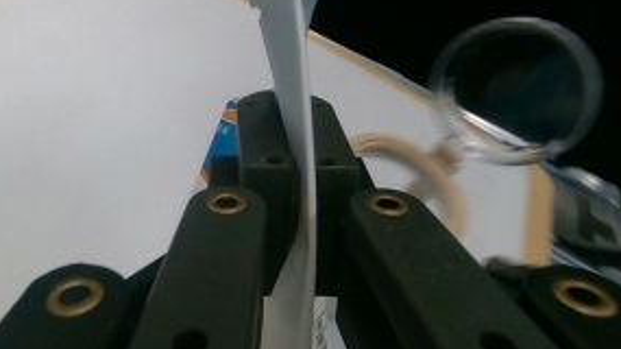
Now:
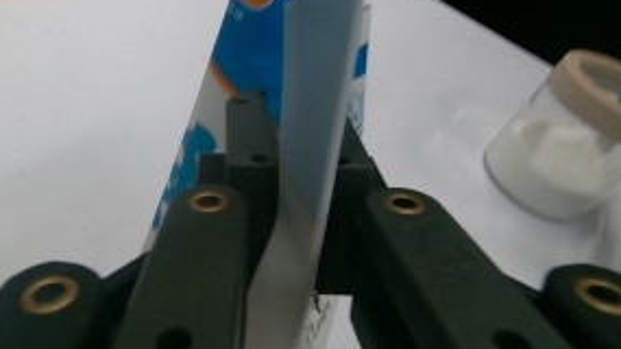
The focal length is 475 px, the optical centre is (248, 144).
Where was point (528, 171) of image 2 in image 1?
hidden
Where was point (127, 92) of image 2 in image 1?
out of view
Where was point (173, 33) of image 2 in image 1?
out of view
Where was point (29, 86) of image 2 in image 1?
out of view
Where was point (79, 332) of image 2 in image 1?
on the gripper
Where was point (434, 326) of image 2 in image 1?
on the gripper
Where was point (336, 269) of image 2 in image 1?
on the gripper
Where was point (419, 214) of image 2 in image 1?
on the gripper
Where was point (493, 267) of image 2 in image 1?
on the gripper
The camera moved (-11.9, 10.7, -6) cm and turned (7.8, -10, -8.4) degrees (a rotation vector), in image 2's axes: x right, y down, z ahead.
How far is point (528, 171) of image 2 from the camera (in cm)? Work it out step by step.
Match in image 1: hidden, so can't triangulate
Depth ≈ 32.4 cm
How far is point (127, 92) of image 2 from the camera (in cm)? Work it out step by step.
Match in image 1: out of view, so can't triangulate
Depth ≈ 31.0 cm
